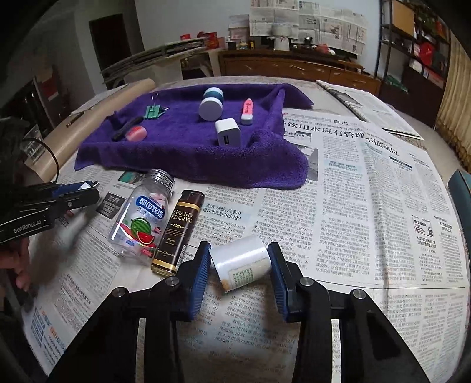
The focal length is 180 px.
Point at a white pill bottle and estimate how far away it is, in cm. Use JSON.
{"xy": [241, 262], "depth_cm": 9.3}
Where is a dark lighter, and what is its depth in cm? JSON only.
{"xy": [178, 232], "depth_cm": 13.7}
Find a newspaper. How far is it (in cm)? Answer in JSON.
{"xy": [353, 206], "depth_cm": 14.9}
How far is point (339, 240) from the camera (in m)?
0.13
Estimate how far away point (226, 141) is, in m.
0.20
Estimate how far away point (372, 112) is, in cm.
28.1
